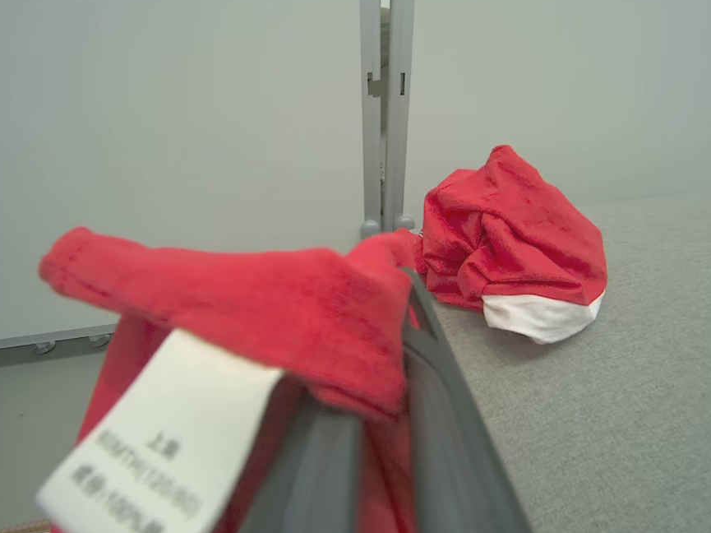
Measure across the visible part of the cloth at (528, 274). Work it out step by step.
Real size ≈ 15.6 cm
Endpoints: (439, 184), (582, 328)
Size in pixels = sqrt((582 - 439)^2 + (328 - 184)^2) = 203 px
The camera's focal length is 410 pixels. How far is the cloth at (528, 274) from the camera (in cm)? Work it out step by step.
Distance = focal length * real size / size in pixels = 410 * 15.6 / 203 = 31.5 cm
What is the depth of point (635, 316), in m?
0.324
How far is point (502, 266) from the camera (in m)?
0.301
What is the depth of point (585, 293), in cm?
29.6
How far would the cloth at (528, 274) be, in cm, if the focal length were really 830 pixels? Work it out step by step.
Distance = focal length * real size / size in pixels = 830 * 15.6 / 203 = 63.8 cm
